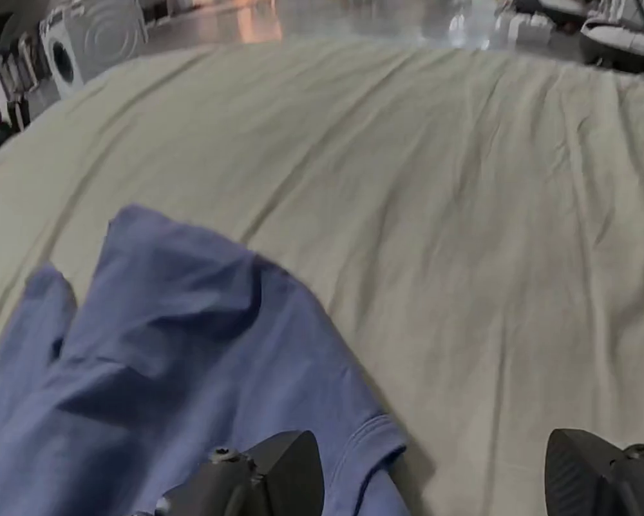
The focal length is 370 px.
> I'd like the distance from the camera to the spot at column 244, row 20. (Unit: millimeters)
4157 mm
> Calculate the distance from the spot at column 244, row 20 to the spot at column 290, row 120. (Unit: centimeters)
483.7 cm
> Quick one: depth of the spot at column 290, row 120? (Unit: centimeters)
42.6 cm
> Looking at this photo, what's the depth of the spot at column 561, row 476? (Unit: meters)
0.076 m
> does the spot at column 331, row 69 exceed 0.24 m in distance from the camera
yes
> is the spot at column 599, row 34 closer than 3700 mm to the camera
yes
